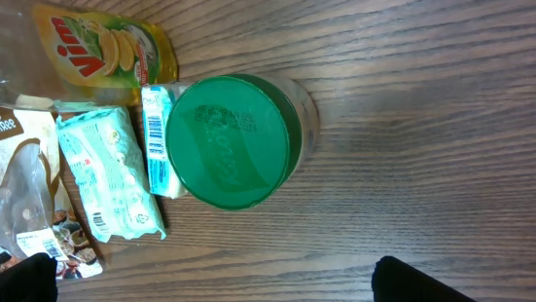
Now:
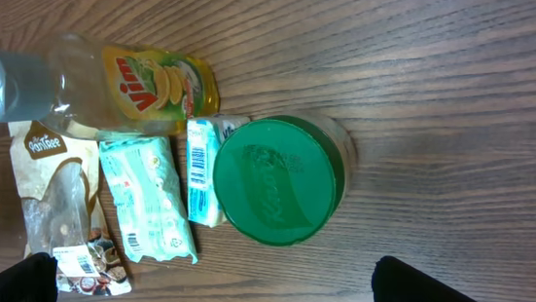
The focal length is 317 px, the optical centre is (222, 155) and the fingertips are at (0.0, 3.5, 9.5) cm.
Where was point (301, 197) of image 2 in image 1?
[255, 156]
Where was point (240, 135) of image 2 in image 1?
[190, 96]
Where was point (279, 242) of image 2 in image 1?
[236, 205]
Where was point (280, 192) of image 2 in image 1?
[235, 153]
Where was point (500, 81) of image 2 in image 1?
[455, 31]
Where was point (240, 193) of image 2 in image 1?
[195, 157]
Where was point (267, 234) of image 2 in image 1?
[223, 198]
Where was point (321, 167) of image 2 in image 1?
[274, 123]
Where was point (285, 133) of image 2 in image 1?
[236, 90]
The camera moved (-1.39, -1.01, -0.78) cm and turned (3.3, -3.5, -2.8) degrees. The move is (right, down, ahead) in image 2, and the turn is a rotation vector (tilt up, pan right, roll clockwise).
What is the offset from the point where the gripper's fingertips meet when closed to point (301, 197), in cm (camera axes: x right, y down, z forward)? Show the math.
Match in image 1: (255, 156)
Lens distortion: small
Corrected for the turn = (255, 156) rotated by (-3.3, 3.5, 2.8) degrees = (274, 176)
Parallax in x = 274 - 301 = -27 px
Pixels from centre = 274 - 222 = 52 px
Depth = (focal length * move right - pixels from centre * move ahead) / parallax = (317 * (-1.39) - 52 * (-0.78)) / (-27) = (-440.63 - (-40.56)) / (-27) = -400.07 / (-27) = 14.8 cm
Right of the camera = (x - centre x) * depth / focal length = (301 - 222) * 14.8 / 317 = 3.7 cm
Down from the camera = (y - centre y) * depth / focal length = (197 - 155) * 14.8 / 317 = 2.0 cm
Offset = (right, down, depth) - fingertips = (3.7, 2.0, 14.8) - (0.0, 3.5, 9.5) = (3.7, -1.5, 5.3) cm
Would closing now pinch that exact spot? no
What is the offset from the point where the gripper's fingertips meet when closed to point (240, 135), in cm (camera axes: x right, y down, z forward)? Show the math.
Match in image 1: (190, 96)
Lens distortion: small
Corrected for the turn = (190, 96) rotated by (-3.3, 3.5, 2.8) degrees = (212, 114)
Parallax in x = 212 - 240 = -28 px
Pixels from centre = 212 - 222 = -10 px
Depth = (focal length * move right - pixels from centre * move ahead) / parallax = (317 * (-1.39) - (-10) * (-0.78)) / (-28) = (-440.63 - 7.8) / (-28) = -448.43 / (-28) = 16.0 cm
Right of the camera = (x - centre x) * depth / focal length = (240 - 222) * 16.0 / 317 = 0.9 cm
Down from the camera = (y - centre y) * depth / focal length = (135 - 155) * 16.0 / 317 = -1.0 cm
Offset = (right, down, depth) - fingertips = (0.9, -1.0, 16.0) - (0.0, 3.5, 9.5) = (0.9, -4.5, 6.5) cm
Would closing now pinch that exact spot? no
